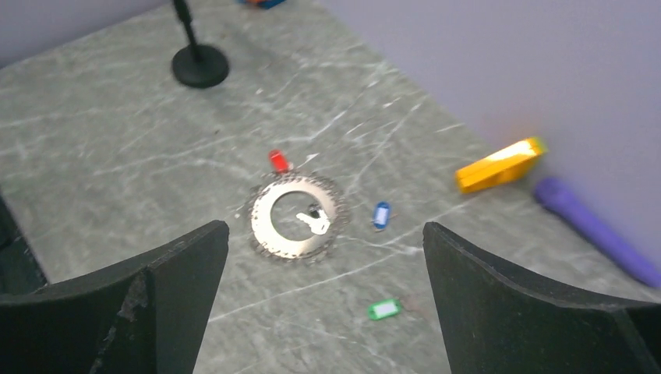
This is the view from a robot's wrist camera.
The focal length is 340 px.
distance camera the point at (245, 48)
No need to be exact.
Maybe 71 centimeters.
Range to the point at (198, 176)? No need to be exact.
Looks like 56 centimeters.
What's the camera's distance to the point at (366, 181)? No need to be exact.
Estimated at 59 centimeters.
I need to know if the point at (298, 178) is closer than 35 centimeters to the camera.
Nope.
